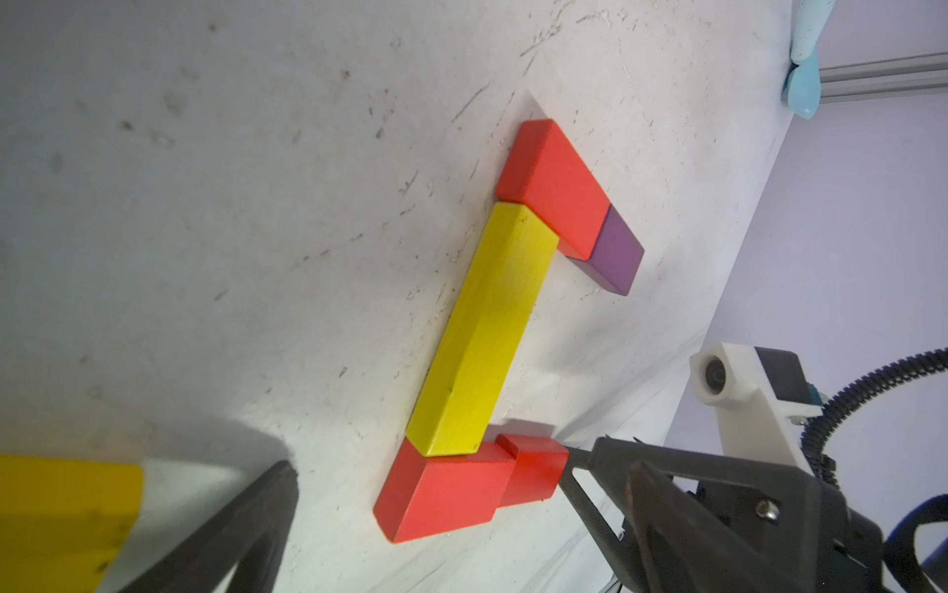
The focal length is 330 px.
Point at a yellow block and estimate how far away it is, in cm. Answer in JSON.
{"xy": [482, 336], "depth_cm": 11.9}
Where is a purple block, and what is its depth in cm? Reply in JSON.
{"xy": [610, 266], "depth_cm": 17.3}
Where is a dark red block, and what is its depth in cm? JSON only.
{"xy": [439, 495], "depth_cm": 12.5}
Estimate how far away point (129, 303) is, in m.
0.067
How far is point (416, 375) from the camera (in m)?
0.122
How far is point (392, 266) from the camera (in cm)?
10.4
